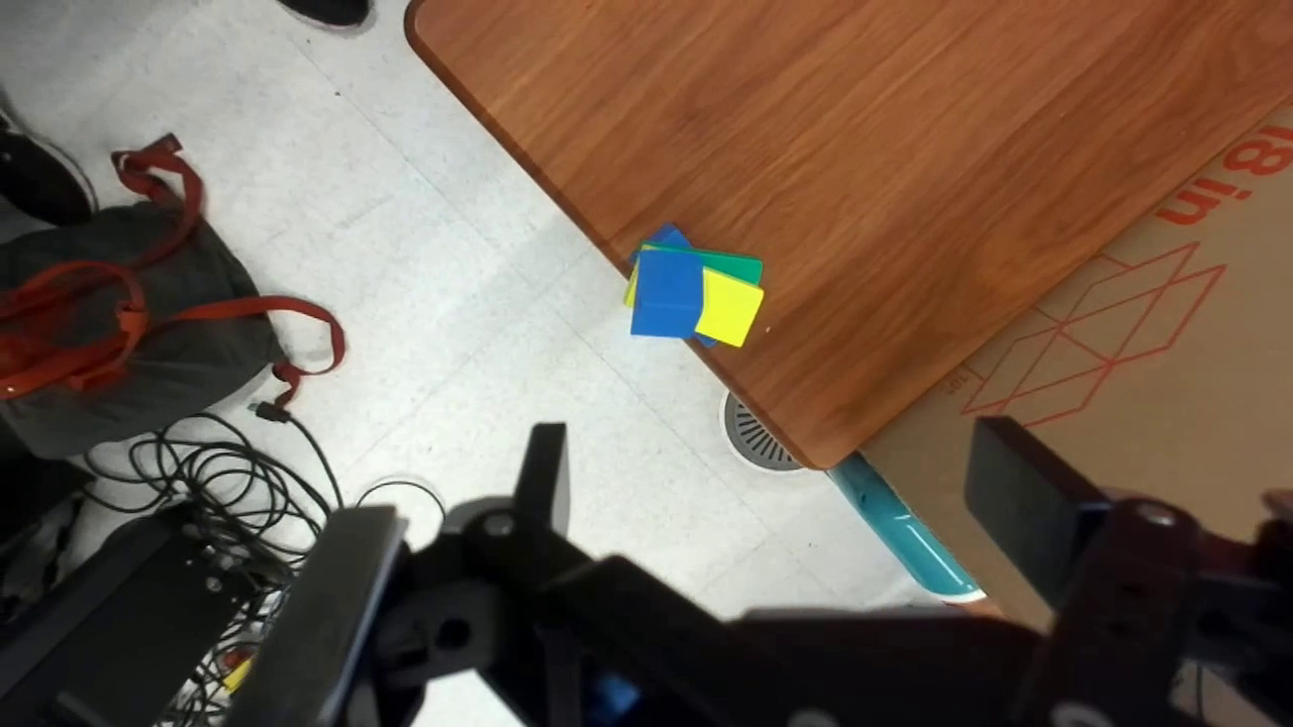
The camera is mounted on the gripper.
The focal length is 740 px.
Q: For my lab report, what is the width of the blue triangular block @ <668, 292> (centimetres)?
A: 3.0 centimetres
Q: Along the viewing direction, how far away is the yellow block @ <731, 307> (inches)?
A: 13.4 inches
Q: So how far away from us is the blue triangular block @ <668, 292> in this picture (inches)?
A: 13.0 inches
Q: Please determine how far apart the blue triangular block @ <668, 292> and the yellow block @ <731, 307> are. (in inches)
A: 1.2 inches
